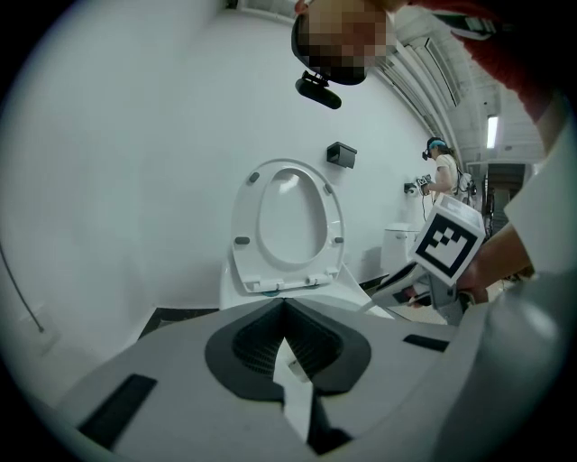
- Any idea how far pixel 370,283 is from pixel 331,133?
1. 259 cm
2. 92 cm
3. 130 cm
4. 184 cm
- 3. 130 cm
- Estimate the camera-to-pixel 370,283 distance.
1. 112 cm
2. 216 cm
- 1. 112 cm
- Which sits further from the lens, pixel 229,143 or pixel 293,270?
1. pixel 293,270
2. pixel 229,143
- 2. pixel 229,143
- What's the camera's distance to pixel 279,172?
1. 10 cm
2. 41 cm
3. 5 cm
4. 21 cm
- 2. 41 cm
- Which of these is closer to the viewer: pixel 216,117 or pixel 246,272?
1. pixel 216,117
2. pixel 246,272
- 2. pixel 246,272
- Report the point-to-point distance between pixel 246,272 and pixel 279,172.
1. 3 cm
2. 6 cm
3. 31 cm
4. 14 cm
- 3. 31 cm
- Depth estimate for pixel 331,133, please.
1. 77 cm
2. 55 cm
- 1. 77 cm
